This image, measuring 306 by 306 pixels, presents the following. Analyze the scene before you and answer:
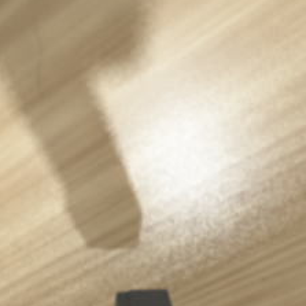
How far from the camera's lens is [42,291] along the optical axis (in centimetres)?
13.3

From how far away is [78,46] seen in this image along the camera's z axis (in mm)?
92

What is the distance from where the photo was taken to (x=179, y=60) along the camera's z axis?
9.8 cm

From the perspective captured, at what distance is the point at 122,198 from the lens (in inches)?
4.58

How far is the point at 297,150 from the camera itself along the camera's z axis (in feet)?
0.379

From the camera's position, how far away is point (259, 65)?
101 mm

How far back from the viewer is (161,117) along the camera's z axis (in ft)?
0.343
